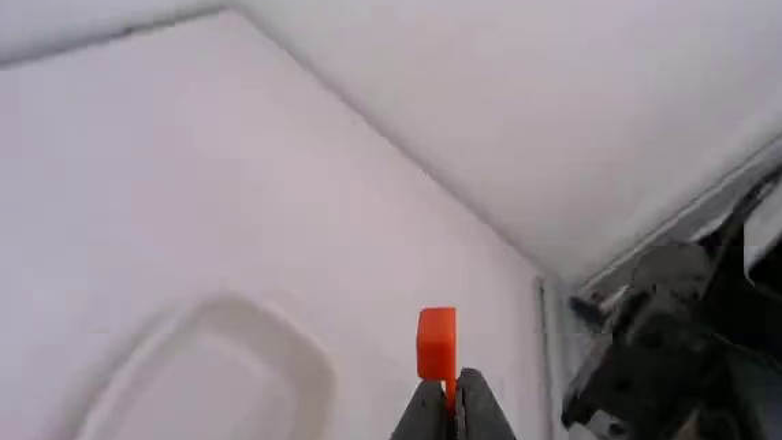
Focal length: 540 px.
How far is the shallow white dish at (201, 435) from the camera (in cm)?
37.0
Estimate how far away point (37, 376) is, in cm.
32.5
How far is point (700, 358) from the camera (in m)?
0.165
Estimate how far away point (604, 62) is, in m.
0.827
